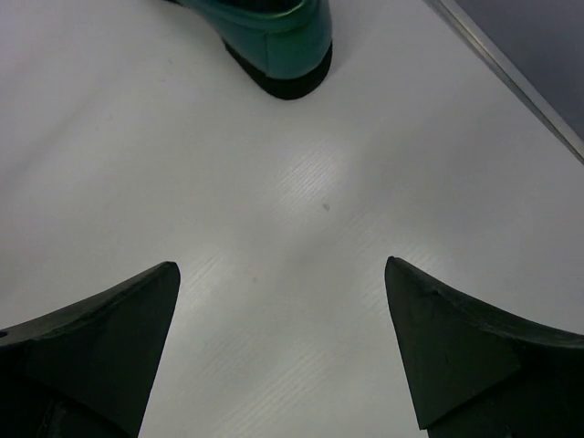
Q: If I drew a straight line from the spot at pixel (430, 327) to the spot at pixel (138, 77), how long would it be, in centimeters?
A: about 33.5cm
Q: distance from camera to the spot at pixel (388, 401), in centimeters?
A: about 32.0cm
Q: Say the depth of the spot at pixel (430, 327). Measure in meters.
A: about 0.101m
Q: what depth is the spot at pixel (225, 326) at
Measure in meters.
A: about 0.324m
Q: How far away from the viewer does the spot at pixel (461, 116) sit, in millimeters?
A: about 323mm
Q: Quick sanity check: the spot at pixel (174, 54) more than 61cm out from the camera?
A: no
